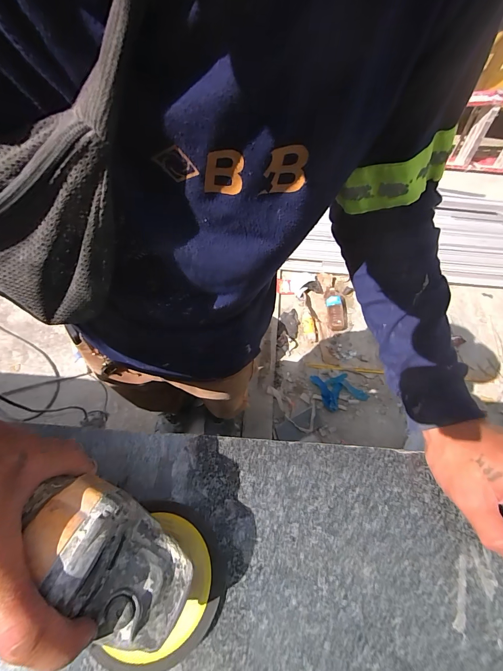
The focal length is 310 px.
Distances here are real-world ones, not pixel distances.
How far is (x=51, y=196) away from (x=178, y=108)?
8.5cm

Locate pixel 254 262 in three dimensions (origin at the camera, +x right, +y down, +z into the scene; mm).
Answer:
(3, -60, 257)

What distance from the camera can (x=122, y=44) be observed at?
130 millimetres

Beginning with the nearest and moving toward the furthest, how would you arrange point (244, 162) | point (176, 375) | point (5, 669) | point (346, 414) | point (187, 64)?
point (187, 64) < point (244, 162) < point (5, 669) < point (176, 375) < point (346, 414)

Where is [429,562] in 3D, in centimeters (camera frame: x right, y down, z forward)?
(13.7, 17.5, 24.2)

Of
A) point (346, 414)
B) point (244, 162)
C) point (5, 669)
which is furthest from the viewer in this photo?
point (346, 414)

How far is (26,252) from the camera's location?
0.201m

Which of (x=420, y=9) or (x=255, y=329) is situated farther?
(x=255, y=329)

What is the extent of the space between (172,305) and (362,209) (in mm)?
205

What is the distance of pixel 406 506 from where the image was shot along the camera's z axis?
261 millimetres

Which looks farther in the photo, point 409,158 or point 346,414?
point 346,414

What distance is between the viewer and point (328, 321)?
1.634m

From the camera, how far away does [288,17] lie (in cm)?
13.8

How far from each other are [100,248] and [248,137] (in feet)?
0.373

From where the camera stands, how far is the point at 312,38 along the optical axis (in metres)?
0.145

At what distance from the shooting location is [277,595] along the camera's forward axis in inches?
9.12

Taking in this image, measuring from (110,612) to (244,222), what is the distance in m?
0.243

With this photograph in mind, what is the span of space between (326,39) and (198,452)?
28.5cm

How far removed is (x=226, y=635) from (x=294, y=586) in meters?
0.057

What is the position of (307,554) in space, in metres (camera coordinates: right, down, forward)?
(0.044, 0.170, 0.244)

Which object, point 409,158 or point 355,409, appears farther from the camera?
point 355,409

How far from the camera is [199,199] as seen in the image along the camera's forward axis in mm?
208

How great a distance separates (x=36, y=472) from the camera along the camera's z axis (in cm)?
17.4
